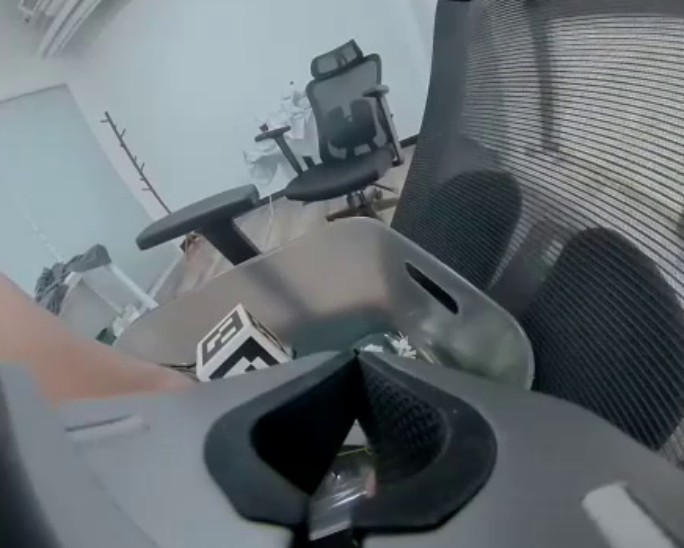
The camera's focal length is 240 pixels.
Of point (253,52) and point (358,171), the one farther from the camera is point (253,52).
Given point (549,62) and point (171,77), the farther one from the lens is point (171,77).
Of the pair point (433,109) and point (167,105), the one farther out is point (167,105).
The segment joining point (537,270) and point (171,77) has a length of 104.6 inches.
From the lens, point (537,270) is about 5.7 inches away.
